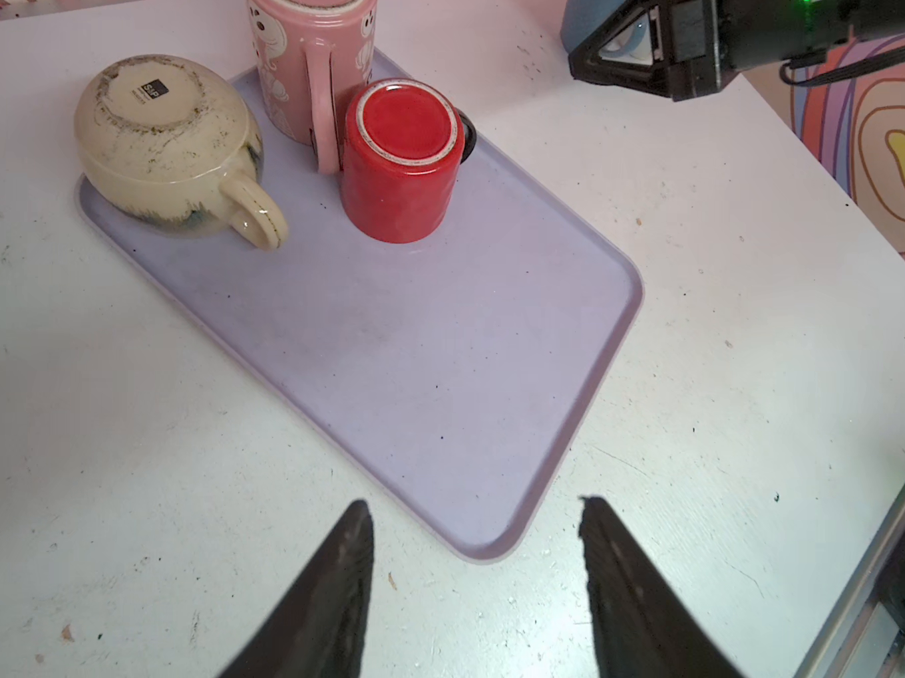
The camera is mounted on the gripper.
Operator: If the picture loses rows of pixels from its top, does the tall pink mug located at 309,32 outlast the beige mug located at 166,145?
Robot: No
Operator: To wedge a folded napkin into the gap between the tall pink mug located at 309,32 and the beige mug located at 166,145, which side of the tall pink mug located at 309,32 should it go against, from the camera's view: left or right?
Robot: Left
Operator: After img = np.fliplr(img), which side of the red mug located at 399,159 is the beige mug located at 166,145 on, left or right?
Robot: Right
